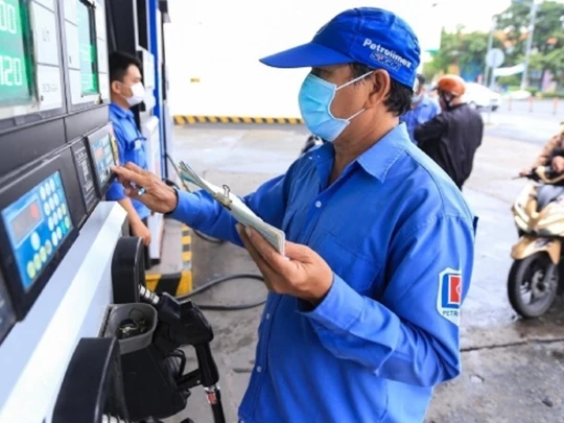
Prompt: In the real world, how wide is the blue work shirt at pixel (369, 289)?
Response: 0.54 metres or so.

Prompt: What is the depth value of the blue work shirt at pixel (369, 289)?
Response: Roughly 1.44 metres.

Prompt: Estimate the camera's range to the worker's blue uniform at pixel (127, 151).
Response: Somewhere near 2.85 metres.

